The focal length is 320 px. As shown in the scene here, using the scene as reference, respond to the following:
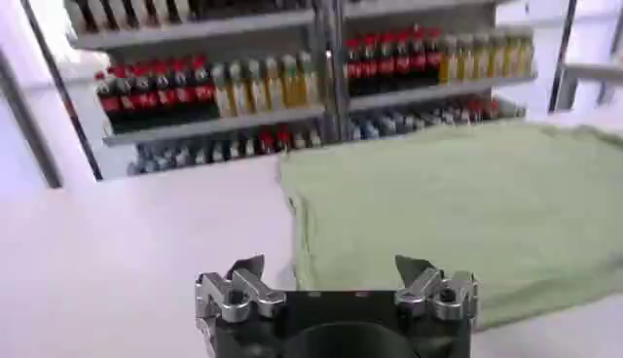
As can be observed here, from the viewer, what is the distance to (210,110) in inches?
51.41

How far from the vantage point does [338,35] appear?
1.15 meters

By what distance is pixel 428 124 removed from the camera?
1.46 m

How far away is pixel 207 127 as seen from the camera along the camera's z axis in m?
1.29

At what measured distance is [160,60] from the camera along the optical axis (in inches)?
51.80

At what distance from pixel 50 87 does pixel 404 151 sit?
2.00 meters

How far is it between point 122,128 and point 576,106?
2987mm

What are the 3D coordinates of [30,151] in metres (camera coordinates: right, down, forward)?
(-1.587, -0.164, 1.811)

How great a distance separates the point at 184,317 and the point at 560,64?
1.65 m

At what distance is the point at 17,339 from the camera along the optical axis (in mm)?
316

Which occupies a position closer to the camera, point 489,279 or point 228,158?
point 489,279

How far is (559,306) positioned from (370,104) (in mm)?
1155

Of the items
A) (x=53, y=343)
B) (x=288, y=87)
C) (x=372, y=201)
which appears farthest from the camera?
(x=288, y=87)

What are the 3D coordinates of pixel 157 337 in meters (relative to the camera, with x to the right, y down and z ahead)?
(-0.144, 0.149, 0.301)

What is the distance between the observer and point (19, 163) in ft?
6.03

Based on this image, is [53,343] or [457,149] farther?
[457,149]

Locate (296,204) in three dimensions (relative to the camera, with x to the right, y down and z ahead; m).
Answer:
(-0.020, 0.036, 0.474)

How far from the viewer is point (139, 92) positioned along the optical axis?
48.09 inches

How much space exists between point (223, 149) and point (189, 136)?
0.722 ft

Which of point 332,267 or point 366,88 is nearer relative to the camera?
point 332,267

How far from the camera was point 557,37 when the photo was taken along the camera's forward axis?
2.05 m

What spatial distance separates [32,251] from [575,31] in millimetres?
2915

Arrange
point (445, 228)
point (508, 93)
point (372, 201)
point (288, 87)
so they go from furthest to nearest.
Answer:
point (508, 93) > point (288, 87) > point (372, 201) > point (445, 228)
